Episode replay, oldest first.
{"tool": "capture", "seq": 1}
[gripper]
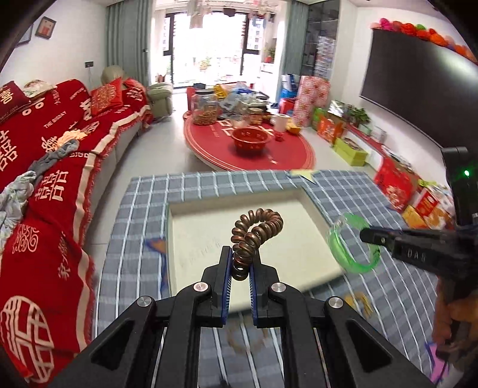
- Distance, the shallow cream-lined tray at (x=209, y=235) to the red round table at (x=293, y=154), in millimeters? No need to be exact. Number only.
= 665
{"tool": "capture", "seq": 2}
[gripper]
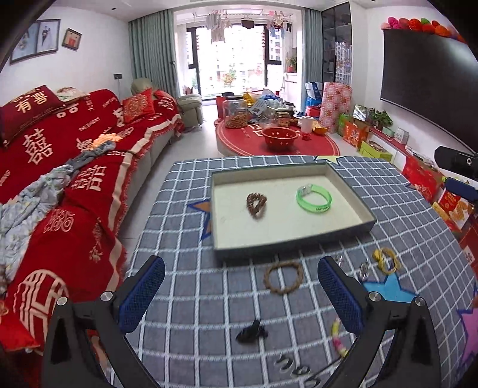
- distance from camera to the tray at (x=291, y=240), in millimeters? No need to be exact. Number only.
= 252
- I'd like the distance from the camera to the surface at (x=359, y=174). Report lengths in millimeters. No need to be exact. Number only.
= 451
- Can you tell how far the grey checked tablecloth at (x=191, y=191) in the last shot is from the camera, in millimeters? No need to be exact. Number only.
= 407
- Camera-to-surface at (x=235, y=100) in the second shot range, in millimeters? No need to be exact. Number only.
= 1059
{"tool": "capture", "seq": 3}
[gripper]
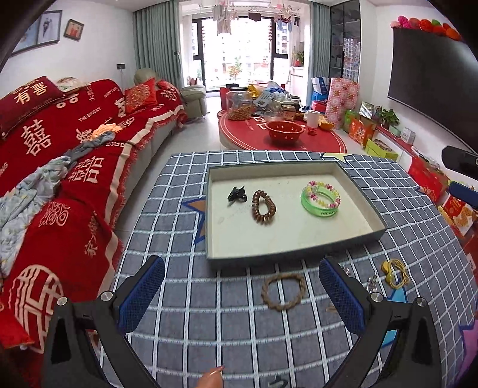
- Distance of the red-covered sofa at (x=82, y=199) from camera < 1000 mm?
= Yes.
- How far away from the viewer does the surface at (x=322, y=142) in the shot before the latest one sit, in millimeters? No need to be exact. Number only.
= 927
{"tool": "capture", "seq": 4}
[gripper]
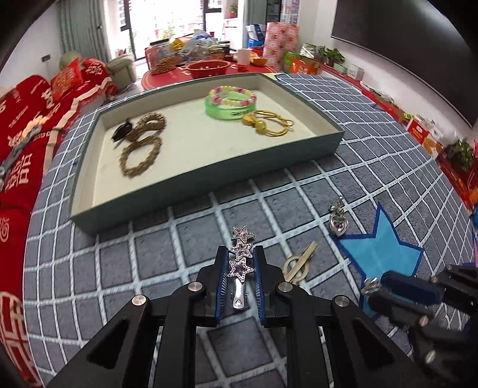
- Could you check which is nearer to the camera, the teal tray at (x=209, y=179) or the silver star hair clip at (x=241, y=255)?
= silver star hair clip
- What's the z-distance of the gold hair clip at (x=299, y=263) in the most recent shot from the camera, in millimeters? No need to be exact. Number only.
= 124
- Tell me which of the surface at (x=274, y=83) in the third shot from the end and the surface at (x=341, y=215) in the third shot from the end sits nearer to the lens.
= surface at (x=341, y=215) in the third shot from the end
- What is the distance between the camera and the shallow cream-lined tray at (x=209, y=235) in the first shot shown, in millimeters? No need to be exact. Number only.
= 324
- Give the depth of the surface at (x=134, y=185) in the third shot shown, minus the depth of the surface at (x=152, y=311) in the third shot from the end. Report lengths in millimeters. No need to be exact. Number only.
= 822
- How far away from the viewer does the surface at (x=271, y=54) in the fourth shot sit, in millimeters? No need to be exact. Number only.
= 1802
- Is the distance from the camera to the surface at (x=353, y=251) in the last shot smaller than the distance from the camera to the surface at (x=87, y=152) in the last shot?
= Yes.
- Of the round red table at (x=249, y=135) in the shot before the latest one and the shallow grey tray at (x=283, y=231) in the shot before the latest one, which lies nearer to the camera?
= shallow grey tray
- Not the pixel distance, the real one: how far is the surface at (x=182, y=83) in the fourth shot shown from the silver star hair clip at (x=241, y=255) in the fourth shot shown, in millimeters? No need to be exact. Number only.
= 275
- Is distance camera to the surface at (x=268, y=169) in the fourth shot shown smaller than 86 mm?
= No.
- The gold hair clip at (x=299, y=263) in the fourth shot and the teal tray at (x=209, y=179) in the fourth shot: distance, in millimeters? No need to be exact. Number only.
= 95
